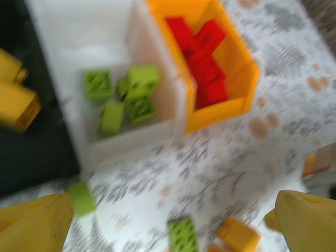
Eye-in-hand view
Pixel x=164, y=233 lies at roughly 0.237 meters from the camera.
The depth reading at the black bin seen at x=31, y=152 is 0.216 meters.
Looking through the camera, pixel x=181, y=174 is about 0.269 meters away.
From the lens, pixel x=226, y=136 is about 0.315 meters away.
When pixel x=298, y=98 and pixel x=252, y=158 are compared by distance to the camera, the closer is pixel x=252, y=158.
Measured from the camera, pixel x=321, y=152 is 0.140 meters away.
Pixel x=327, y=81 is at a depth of 0.465 meters.
